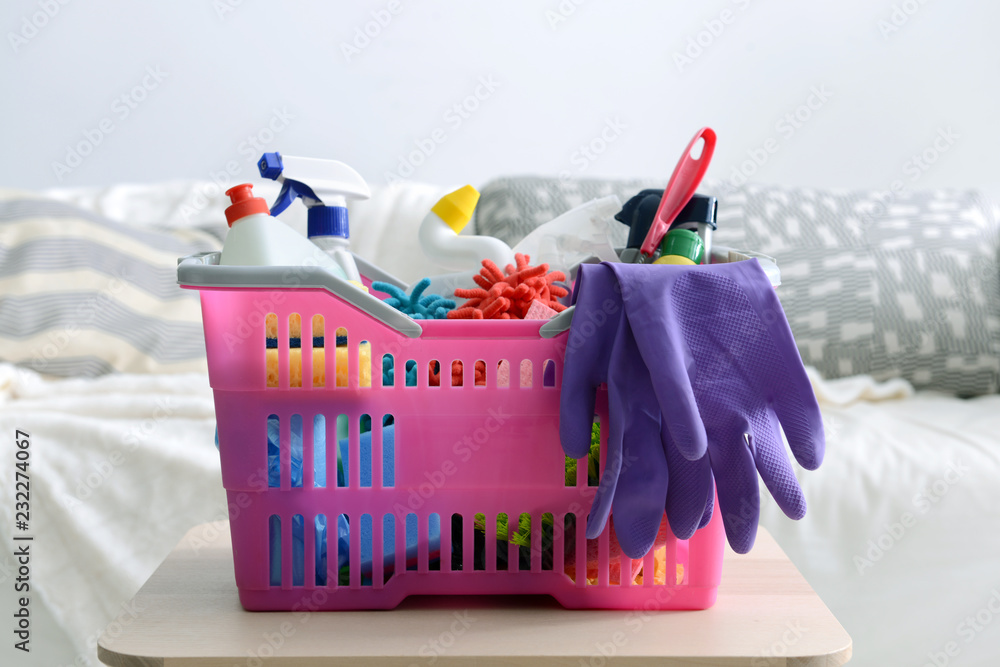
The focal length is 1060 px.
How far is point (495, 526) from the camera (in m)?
0.71
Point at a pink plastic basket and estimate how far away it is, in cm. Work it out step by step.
Pixel: (430, 456)
Edge pixels: (210, 364), (714, 596)
Size in pixels = √((714 − 210)² + (596 − 364)²) = 555 px
Actual size ≈ 36.4 cm
Distance = focal length × actual size ÷ size in pixels = 1060 × 36.4 ÷ 555 = 69.5 cm
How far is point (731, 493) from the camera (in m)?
0.67
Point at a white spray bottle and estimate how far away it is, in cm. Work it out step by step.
Pixel: (319, 200)
Edge pixels: (280, 153), (360, 282)
Size in pixels = √((360 − 280)² + (282 − 153)²) = 152 px
Actual size ≈ 11.6 cm
Distance = focal length × actual size ÷ size in pixels = 1060 × 11.6 ÷ 152 = 80.9 cm
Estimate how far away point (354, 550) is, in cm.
70.3
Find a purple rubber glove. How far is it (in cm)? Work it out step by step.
Pixel: (629, 425)
Edge pixels: (581, 267), (651, 545)
Size in pixels = √((651 − 581)² + (545 − 267)²) = 287 px
Actual size ≈ 18.3 cm
Distance = focal length × actual size ÷ size in pixels = 1060 × 18.3 ÷ 287 = 67.6 cm
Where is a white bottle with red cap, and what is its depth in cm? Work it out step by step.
Pixel: (267, 237)
Edge pixels: (226, 214), (345, 279)
Size in pixels = √((345 − 226)² + (279 − 214)²) = 136 px
Actual size ≈ 9.2 cm
Distance = focal length × actual size ÷ size in pixels = 1060 × 9.2 ÷ 136 = 71.7 cm
